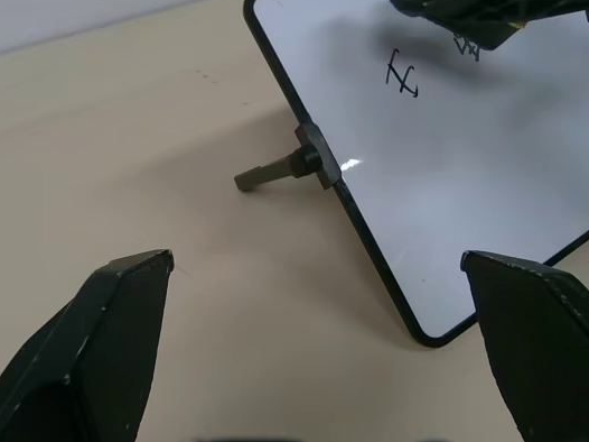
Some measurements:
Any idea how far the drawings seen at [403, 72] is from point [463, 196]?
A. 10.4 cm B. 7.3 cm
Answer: B.
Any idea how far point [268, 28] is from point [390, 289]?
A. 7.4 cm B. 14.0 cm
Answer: B.
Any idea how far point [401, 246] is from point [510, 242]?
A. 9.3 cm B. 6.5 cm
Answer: B.
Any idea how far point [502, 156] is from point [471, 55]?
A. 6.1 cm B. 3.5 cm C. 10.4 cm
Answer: A.
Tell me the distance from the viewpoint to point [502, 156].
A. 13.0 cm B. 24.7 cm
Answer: B.
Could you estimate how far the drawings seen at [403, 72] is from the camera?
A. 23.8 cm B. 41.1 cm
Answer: A.
